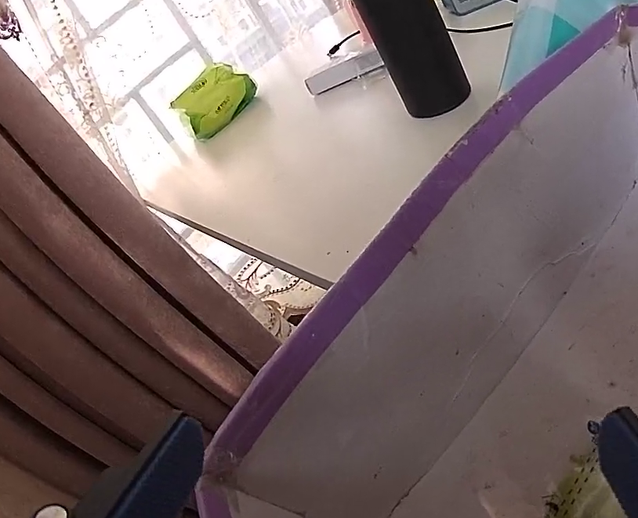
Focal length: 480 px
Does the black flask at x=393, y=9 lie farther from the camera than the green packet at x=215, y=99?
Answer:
no
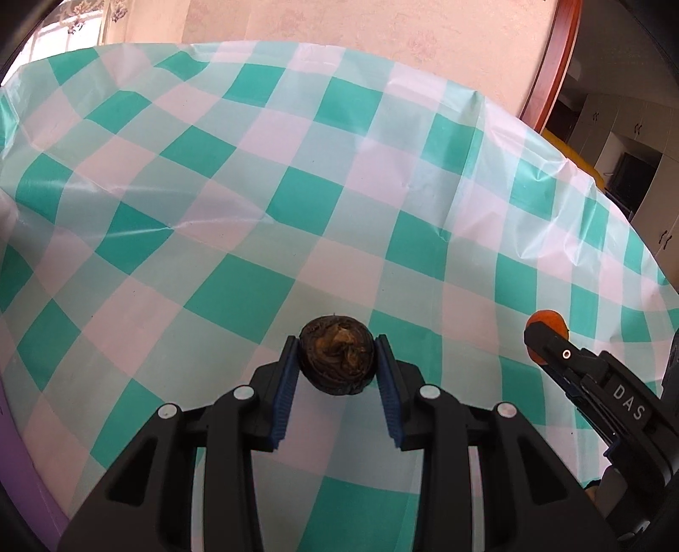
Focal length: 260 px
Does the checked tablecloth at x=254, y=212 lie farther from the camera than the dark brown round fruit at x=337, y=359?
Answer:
yes
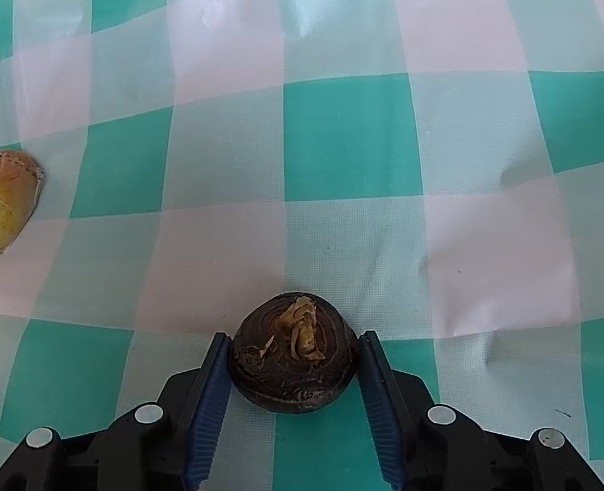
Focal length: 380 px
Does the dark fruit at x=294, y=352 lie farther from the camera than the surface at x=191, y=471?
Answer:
yes
